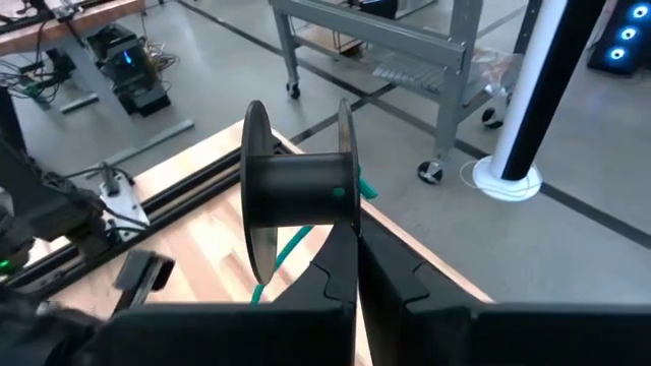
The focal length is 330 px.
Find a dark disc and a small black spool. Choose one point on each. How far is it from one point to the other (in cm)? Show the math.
Dark disc: at (260, 237), depth ≈ 12.3 cm
Small black spool: at (299, 187), depth ≈ 11.7 cm
Offset in the image plane ≈ 2.4 cm
Depth offset = 12.3 - 11.7 = 0.6 cm
Straight-line distance = √(offset in the image plane² + depth offset²) = √(2.4² + 0.6²) = 2.5 cm
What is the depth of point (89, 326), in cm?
24.7
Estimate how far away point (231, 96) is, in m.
2.449
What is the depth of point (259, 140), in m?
0.132
